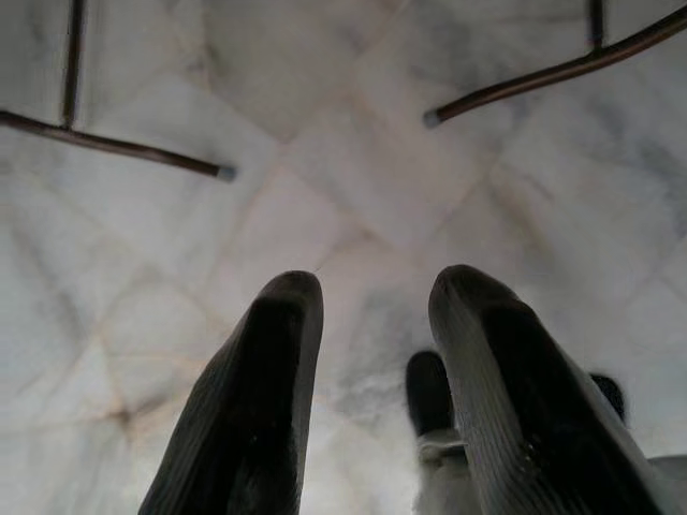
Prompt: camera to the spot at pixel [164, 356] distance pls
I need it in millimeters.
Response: 702 mm

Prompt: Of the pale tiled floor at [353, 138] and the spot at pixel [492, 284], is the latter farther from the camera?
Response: No

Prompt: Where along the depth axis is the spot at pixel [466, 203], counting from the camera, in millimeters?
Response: 673 mm

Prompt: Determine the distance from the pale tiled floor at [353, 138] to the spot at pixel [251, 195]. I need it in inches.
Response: 7.5 in

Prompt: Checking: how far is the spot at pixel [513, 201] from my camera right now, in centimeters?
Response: 66.9 cm

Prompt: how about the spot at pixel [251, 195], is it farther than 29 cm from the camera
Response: Yes

